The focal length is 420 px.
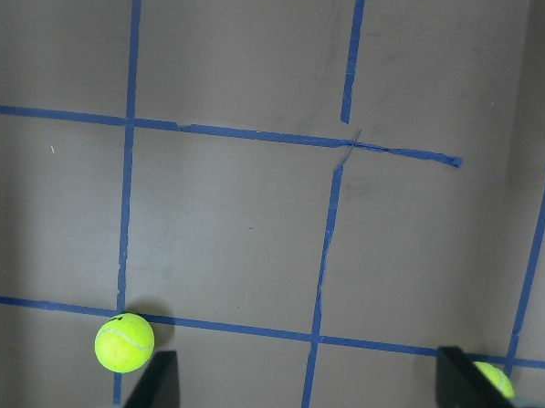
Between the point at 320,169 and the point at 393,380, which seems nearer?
the point at 320,169

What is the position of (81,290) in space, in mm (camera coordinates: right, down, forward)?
(-236, 108, 525)

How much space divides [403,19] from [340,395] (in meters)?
0.45

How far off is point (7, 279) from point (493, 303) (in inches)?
23.35

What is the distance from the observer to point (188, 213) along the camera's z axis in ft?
1.64

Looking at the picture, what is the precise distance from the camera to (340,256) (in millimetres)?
500

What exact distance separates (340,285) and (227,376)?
0.18m

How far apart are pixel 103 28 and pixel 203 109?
14.0 cm

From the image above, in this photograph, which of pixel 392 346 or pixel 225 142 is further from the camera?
pixel 392 346

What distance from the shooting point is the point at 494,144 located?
468mm

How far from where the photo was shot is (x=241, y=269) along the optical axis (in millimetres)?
509

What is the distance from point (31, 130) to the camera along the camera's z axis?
19.42 inches

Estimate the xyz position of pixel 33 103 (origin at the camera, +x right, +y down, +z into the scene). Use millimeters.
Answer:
(-276, -116, 488)

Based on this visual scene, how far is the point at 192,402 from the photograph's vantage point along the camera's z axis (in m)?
0.54

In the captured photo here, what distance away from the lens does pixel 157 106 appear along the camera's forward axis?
481 millimetres

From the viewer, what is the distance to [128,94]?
0.48m

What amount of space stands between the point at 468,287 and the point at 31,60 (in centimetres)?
56.8

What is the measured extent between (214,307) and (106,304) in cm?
13.5

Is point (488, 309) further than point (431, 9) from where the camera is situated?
Yes

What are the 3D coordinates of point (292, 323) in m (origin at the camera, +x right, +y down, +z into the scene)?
(0.025, 0.146, 0.518)

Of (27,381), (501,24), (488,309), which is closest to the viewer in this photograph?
(501,24)

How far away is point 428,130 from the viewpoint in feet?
1.54

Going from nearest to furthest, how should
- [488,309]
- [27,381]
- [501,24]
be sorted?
[501,24]
[488,309]
[27,381]
